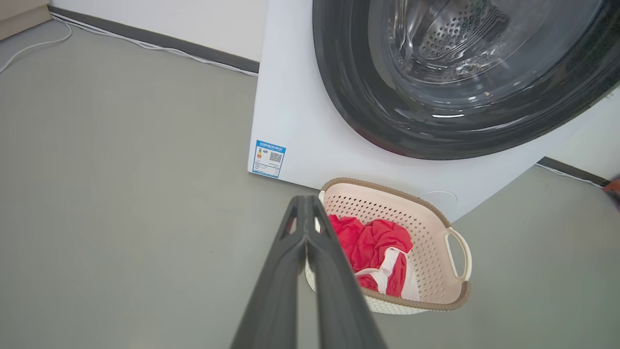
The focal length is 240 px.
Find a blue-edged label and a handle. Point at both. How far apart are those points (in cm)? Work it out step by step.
Blue-edged label: pixel (270, 151), depth ≈ 62.4 cm
Handle: pixel (451, 230), depth ≈ 52.4 cm
Gap in the image plane ≈ 45.5 cm
Depth gap = 62.4 - 52.4 = 10.0 cm
Straight-line distance = sqrt(gap in the image plane^2 + depth gap^2) = sqrt(45.5^2 + 10.0^2) = 46.6 cm
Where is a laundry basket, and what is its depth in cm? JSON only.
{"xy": [358, 199], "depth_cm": 60.4}
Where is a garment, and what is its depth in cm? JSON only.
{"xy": [375, 243], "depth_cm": 56.4}
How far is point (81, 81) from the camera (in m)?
0.805
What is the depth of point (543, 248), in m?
0.847
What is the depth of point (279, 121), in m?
0.545
